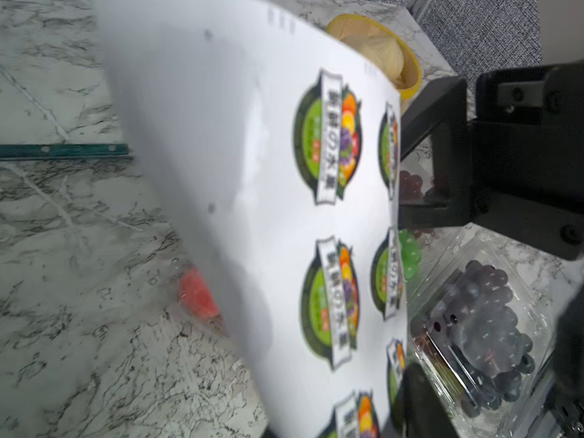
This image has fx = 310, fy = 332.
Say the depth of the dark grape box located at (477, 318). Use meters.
0.275 m
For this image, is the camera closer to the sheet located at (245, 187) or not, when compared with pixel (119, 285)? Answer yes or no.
yes
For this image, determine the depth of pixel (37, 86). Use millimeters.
340 mm
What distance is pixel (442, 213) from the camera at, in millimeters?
134 mm
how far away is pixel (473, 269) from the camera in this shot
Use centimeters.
30.4 cm
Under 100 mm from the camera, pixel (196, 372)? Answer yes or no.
no
